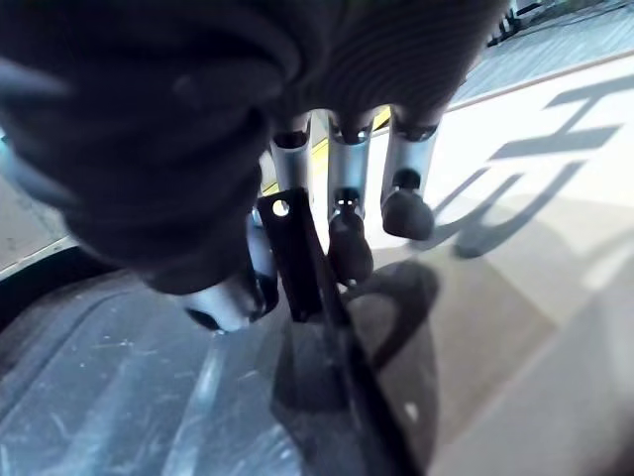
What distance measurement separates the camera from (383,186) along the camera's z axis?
12.3 cm

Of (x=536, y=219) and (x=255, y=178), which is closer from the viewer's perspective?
(x=255, y=178)

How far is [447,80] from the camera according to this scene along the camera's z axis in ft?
0.265

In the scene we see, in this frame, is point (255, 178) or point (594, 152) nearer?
point (255, 178)

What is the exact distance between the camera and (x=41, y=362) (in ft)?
0.711

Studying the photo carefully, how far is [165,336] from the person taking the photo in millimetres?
170

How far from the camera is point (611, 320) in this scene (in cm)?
12.0

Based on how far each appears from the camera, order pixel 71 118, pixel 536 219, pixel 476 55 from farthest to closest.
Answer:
pixel 536 219 → pixel 476 55 → pixel 71 118

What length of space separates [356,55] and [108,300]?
8.90 inches

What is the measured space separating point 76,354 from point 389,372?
19.6 cm

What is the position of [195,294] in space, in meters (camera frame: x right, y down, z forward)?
(-0.030, 0.012, 0.088)

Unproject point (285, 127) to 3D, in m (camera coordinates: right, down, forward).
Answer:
(-0.005, -0.037, 0.092)

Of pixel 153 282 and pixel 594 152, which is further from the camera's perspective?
pixel 594 152

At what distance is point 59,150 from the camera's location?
66 millimetres

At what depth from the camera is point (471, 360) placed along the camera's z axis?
0.448ft

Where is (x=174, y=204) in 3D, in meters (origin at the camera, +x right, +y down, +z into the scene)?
(-0.028, -0.011, 0.069)

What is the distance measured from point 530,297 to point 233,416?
0.139 m

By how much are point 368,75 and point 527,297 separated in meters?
0.129

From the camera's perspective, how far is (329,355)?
0.134m

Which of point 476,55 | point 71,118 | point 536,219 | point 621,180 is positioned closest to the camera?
point 71,118

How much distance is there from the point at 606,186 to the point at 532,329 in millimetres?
73

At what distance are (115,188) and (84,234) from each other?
0.017 metres

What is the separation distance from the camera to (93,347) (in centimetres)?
19.5
